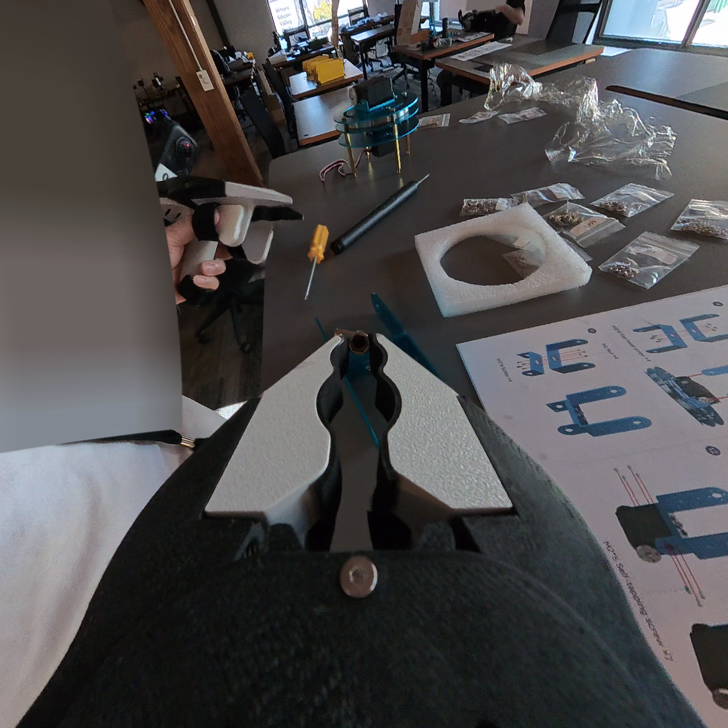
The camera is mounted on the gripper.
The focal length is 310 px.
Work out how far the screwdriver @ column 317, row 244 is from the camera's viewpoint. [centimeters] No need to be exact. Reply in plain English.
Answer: The screwdriver @ column 317, row 244 has a depth from the camera of 34 centimeters.
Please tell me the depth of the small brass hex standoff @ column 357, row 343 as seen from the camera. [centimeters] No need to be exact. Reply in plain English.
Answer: The estimated depth of the small brass hex standoff @ column 357, row 343 from the camera is 14 centimeters.
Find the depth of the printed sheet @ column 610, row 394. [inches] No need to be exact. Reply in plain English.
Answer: The camera sees the printed sheet @ column 610, row 394 at a depth of 7 inches.
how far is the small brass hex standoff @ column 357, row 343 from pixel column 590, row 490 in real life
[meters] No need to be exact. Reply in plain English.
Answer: The segment joining pixel column 590, row 490 and the small brass hex standoff @ column 357, row 343 has a length of 0.14 meters.
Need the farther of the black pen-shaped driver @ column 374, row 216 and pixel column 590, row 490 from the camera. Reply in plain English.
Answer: Of the black pen-shaped driver @ column 374, row 216 and pixel column 590, row 490, the one sitting further away is the black pen-shaped driver @ column 374, row 216.
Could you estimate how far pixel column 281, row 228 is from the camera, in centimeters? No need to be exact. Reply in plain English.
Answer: Along the camera's viewing axis, pixel column 281, row 228 is 42 centimeters out.
